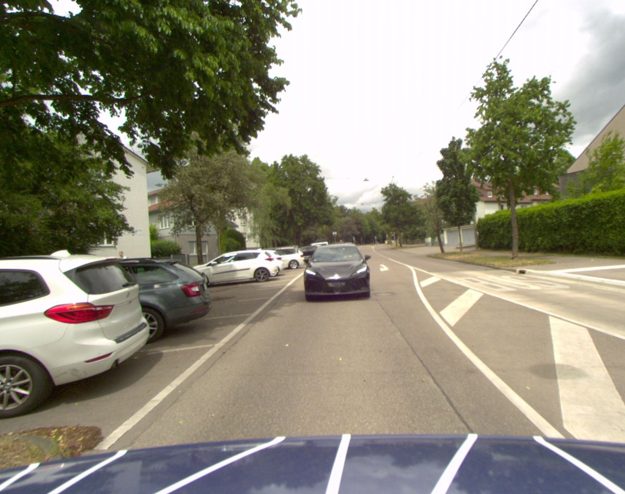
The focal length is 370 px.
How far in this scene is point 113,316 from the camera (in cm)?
463

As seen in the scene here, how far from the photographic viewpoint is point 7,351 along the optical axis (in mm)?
3942

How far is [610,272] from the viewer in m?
11.7

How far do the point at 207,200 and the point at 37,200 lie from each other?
7.08 meters

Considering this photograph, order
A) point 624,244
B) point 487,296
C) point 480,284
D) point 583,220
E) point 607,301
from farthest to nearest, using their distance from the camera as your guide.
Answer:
point 583,220
point 624,244
point 480,284
point 487,296
point 607,301

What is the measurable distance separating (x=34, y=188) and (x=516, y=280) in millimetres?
21909

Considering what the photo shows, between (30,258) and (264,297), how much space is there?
442 inches

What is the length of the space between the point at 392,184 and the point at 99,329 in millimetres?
58521

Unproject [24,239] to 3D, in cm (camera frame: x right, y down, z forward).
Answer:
(-1104, -28, 1570)

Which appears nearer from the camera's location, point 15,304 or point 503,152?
point 15,304

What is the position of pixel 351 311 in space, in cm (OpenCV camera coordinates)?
(100, 155, 892)

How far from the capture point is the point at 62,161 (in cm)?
1241

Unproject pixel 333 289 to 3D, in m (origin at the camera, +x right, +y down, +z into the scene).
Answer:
(0.61, 1.10, 9.61)

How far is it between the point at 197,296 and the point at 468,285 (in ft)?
29.1

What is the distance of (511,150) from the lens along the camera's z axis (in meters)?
16.3

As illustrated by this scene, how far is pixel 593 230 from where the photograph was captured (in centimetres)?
1675

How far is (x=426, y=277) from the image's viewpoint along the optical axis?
15.0m

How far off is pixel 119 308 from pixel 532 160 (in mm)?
17162

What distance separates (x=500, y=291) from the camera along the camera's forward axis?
1045 centimetres

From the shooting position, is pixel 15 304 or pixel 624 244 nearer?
pixel 15 304

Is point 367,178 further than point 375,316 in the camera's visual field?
Yes

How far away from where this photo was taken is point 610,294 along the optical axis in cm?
914

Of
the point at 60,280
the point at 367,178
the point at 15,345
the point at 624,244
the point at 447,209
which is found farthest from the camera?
the point at 367,178
